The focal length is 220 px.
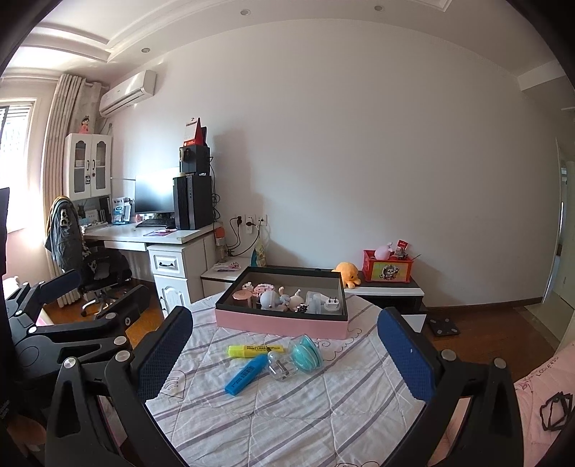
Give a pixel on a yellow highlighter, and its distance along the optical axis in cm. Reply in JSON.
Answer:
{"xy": [255, 350], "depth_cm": 37.3}

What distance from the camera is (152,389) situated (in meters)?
0.06

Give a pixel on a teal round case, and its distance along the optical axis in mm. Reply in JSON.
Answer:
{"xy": [304, 354], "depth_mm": 332}

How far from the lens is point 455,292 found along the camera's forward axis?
1491 millimetres

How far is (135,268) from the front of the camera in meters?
2.08

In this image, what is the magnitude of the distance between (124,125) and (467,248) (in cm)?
353.9

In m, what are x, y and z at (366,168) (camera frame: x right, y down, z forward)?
(0.587, -0.548, 1.428)

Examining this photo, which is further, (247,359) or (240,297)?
(240,297)

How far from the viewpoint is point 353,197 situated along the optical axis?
1.49 meters

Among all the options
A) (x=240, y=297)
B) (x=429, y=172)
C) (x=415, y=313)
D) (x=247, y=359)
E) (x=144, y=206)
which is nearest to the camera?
(x=247, y=359)

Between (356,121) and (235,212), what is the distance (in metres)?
1.14

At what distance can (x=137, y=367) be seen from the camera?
58mm

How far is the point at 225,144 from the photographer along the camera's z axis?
1.55 meters

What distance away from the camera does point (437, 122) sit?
1.22 meters

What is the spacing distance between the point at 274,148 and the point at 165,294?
1282 millimetres

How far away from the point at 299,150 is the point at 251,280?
45.45 inches

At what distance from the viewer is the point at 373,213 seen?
149.2 cm

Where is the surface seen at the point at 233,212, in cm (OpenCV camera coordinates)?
(-38.9, -26.0, 166.6)

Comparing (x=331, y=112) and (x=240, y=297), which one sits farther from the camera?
(x=331, y=112)

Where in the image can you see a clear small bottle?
[277, 365]

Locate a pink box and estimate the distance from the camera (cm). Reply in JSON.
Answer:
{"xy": [280, 323], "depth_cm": 42.9}

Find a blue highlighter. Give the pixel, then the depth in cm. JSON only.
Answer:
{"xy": [245, 375], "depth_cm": 30.7}
